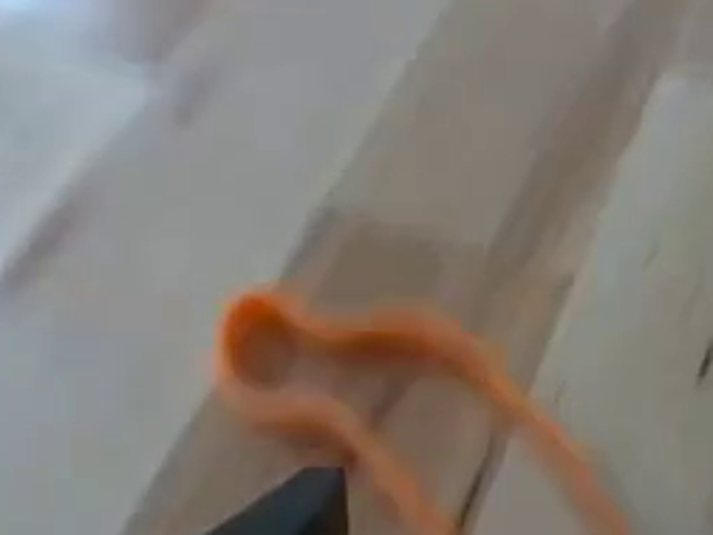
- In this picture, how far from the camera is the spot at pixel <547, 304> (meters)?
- 0.136 meters
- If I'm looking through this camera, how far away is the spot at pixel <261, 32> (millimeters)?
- 183 millimeters
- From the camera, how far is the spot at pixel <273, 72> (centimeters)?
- 17.6 centimeters
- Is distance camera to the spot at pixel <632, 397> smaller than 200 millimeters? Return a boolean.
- true
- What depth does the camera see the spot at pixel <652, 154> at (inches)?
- 5.9 inches
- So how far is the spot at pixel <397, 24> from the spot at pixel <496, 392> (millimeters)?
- 82 millimeters
